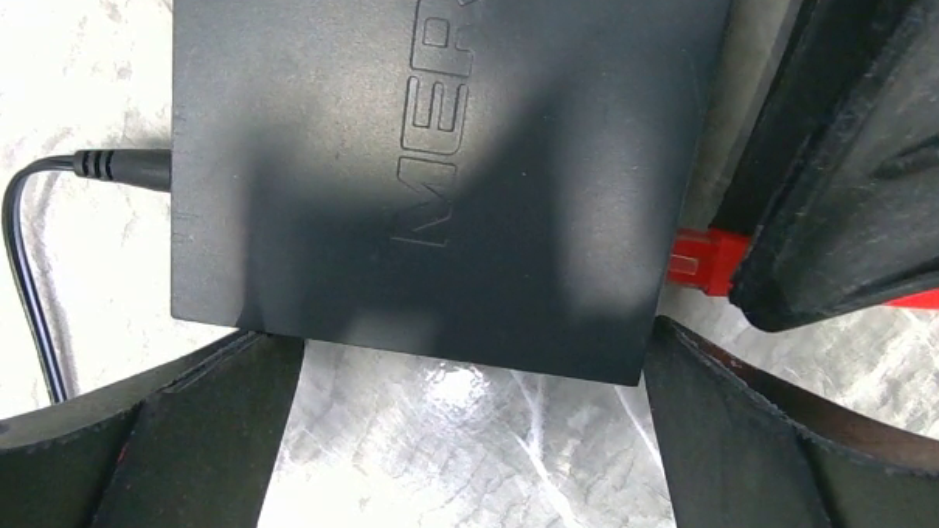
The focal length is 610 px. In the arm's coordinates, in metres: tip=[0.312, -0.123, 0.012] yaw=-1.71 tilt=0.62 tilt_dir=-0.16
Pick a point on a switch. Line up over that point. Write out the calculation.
Switch: at (466, 111)
Spot straight below the gripper: (470, 326)
Error right in the picture ≈ 0.000 m
Error up in the picture ≈ 0.051 m
Picture right, in the arm's axes = (cos(yaw), sin(yaw)) = (cos(-1.71), sin(-1.71)) = (-0.139, -0.990)
Picture up, in the arm's axes = (-sin(yaw), cos(yaw)) = (0.990, -0.139)
Move = error right × picture right + error up × picture up = 0.000 × (-0.139, -0.990) + 0.051 × (0.990, -0.139) = (0.050, -0.007) m
Goal = tip + move = (0.312, -0.123) + (0.050, -0.007) = (0.362, -0.130) m
Distance to move = √(0.050² + (-0.007)²) = 0.050 m
Lined up before moving (within 0.02 m)? 0.050 ≥ 0.02, so no
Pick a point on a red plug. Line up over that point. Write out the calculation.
Red plug: at (699, 258)
Spot straight below the gripper: (470, 326)
Error right in the picture ≈ 0.050 m
Error up in the picture ≈ 0.021 m
Picture right, in the arm's axes = (cos(yaw), sin(yaw)) = (cos(-1.71), sin(-1.71)) = (-0.139, -0.990)
Picture up, in the arm's axes = (-sin(yaw), cos(yaw)) = (0.990, -0.139)
Move = error right × picture right + error up × picture up = 0.050 × (-0.139, -0.990) + 0.021 × (0.990, -0.139) = (0.014, -0.052) m
Goal = tip + move = (0.312, -0.123) + (0.014, -0.052) = (0.326, -0.175) m
Distance to move = √(0.014² + (-0.052)²) = 0.054 m
Lined up before moving (within 0.02 m)? 0.054 ≥ 0.02, so no
